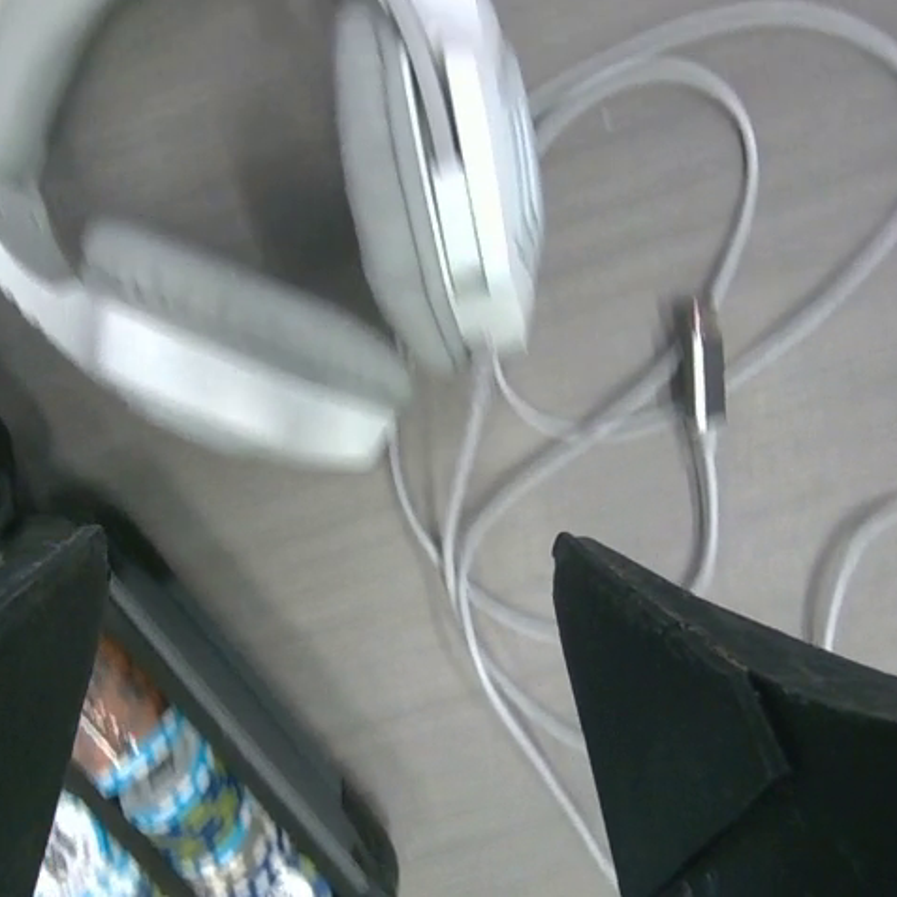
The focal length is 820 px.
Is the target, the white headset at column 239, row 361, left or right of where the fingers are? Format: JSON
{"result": "left"}
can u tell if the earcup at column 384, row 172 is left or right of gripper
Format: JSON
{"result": "right"}
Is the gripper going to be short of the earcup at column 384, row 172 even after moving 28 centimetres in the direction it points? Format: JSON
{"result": false}
